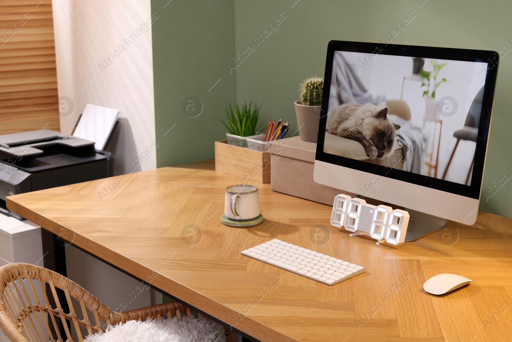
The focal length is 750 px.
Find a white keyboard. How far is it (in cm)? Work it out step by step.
Pixel: (304, 261)
Edges: (240, 252), (364, 271)
Size in pixels = √((364 - 240)² + (271 - 252)²) = 125 px
Real size ≈ 28.3 cm
Distance from the camera = focal length · real size / size in pixels = 750 · 28.3 / 125 = 169.8 cm
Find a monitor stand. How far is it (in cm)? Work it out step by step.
Pixel: (422, 225)
Edges: (407, 229), (446, 219)
Size in pixels = √((446 - 407)² + (229 - 219)²) = 40 px
Real size ≈ 10.1 cm
Distance from the camera = focal length · real size / size in pixels = 750 · 10.1 / 40 = 189.4 cm
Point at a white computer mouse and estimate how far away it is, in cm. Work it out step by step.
Pixel: (445, 283)
Edges: (423, 287), (470, 279)
Size in pixels = √((470 - 423)² + (287 - 279)²) = 48 px
Real size ≈ 10.0 cm
Distance from the camera = focal length · real size / size in pixels = 750 · 10.0 / 48 = 156.2 cm
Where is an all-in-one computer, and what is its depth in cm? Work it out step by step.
Pixel: (407, 127)
Edges: (340, 41), (475, 219)
Size in pixels = √((475 - 340)² + (219 - 41)²) = 223 px
Real size ≈ 54.3 cm
Distance from the camera = focal length · real size / size in pixels = 750 · 54.3 / 223 = 182.6 cm
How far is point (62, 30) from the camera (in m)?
2.781
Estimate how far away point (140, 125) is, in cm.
251.7
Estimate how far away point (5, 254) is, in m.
2.086
